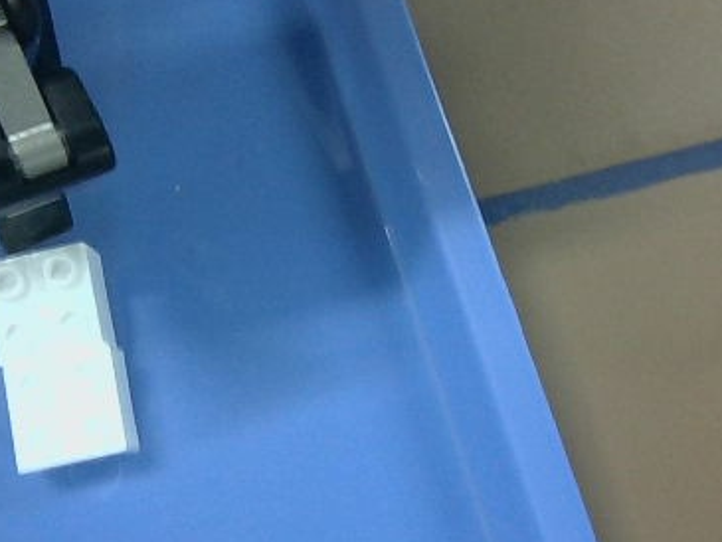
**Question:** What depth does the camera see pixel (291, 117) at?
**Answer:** 30.4 cm

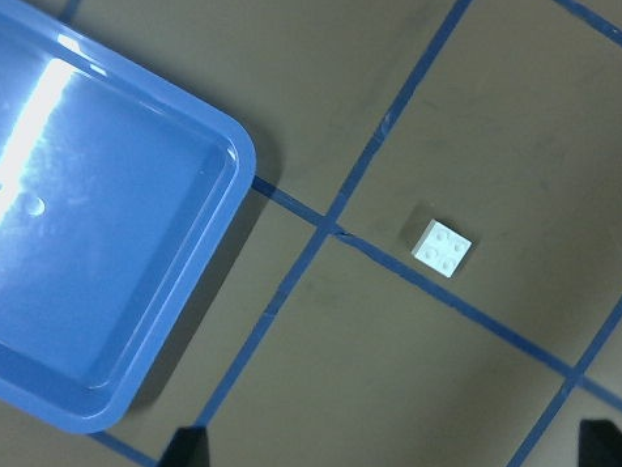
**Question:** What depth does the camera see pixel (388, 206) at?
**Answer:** 46.8 cm

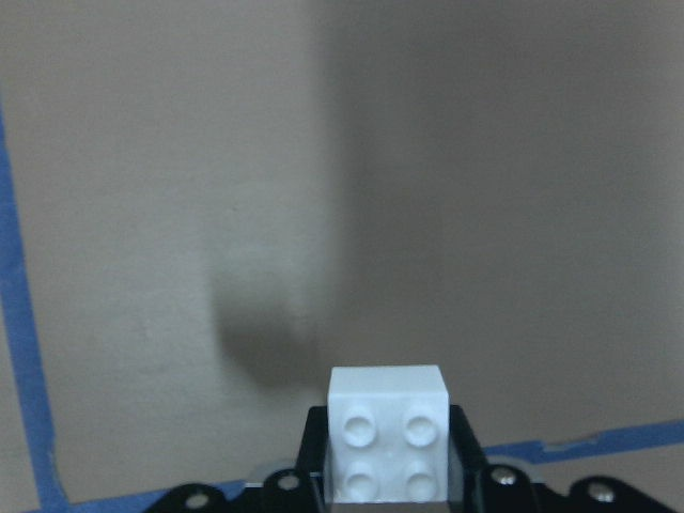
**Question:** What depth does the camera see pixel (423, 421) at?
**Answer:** 13.4 cm

